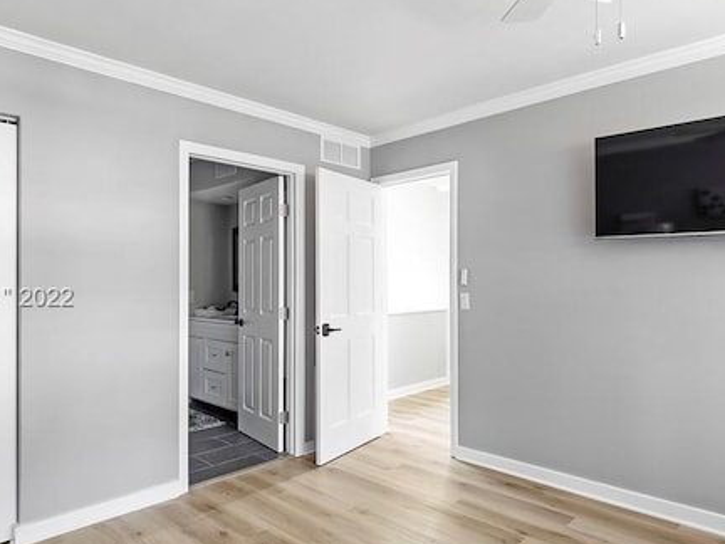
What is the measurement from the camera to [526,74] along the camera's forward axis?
3.03m

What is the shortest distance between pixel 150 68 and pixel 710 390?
11.9 feet

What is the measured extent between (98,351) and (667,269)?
10.5 ft

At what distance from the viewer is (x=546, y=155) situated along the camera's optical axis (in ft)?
10.5

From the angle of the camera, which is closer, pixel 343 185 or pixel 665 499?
pixel 665 499

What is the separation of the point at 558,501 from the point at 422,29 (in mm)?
2742

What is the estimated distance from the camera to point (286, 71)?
314 centimetres

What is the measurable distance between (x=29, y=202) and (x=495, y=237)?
270cm

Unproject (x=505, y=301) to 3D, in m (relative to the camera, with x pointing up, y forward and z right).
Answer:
(-0.21, 3.38, 1.00)

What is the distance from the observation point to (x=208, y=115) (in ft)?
11.5

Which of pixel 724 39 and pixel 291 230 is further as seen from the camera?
pixel 291 230

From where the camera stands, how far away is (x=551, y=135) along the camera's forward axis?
10.5 ft

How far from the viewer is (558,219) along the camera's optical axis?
123 inches

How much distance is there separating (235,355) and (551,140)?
3403 millimetres

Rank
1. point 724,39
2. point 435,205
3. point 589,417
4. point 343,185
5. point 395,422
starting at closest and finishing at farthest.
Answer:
point 724,39, point 589,417, point 343,185, point 395,422, point 435,205

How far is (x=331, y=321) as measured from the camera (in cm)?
376

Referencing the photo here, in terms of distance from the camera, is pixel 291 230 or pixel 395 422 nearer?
pixel 291 230

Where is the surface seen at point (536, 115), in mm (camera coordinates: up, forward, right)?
(1030, 3270, 1156)

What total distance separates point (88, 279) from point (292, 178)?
160 cm

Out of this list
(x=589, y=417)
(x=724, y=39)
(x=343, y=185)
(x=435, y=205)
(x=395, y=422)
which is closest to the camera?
(x=724, y=39)

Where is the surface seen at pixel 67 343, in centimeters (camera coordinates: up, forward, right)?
(-39, 289, -155)

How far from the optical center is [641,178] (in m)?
2.61

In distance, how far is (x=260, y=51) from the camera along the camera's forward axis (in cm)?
289
